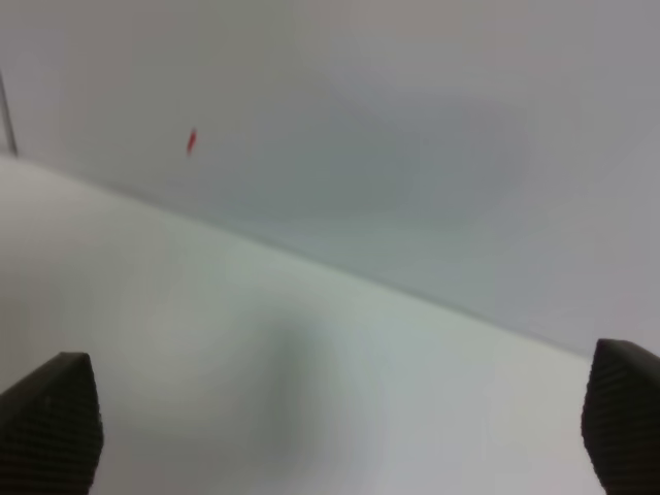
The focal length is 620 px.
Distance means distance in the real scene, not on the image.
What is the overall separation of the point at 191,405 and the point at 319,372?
4.8cm

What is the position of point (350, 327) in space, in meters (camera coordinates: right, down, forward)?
(0.009, 0.031, 0.248)

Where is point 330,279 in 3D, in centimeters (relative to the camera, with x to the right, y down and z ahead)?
(0.1, 1.2, 26.1)

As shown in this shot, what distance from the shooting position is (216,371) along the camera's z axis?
0.726ft

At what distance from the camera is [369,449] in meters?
0.22

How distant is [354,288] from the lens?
262mm

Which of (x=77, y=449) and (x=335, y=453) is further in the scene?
(x=335, y=453)

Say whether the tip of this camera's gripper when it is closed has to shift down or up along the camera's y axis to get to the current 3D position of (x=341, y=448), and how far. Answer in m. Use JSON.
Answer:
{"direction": "down", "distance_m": 0.038}

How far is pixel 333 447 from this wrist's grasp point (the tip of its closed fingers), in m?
0.10

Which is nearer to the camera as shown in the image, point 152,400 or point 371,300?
point 152,400

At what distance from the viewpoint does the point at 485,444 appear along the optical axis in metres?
0.23

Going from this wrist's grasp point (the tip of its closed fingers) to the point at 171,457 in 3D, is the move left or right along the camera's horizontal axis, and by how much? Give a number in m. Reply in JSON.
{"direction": "left", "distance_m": 0.054}

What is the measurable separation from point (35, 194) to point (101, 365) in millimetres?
82

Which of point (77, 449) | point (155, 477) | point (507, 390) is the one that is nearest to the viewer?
point (77, 449)

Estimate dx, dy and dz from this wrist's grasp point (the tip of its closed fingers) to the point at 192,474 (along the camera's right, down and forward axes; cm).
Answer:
(-4.8, 4.0, 7.8)

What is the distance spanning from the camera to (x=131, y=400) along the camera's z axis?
20.7cm

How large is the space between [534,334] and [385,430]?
0.09 metres

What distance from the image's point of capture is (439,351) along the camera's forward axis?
0.830ft

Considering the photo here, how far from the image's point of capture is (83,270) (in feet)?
0.76

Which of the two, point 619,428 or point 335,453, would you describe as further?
point 335,453

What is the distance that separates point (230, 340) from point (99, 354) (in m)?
0.04

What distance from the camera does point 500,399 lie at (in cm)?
24.6

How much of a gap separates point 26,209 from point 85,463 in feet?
0.52

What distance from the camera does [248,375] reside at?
0.734 feet

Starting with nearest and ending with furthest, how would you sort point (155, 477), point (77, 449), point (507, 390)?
point (77, 449) < point (155, 477) < point (507, 390)

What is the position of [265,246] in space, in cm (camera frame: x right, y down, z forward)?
(-2.7, -0.2, 26.3)
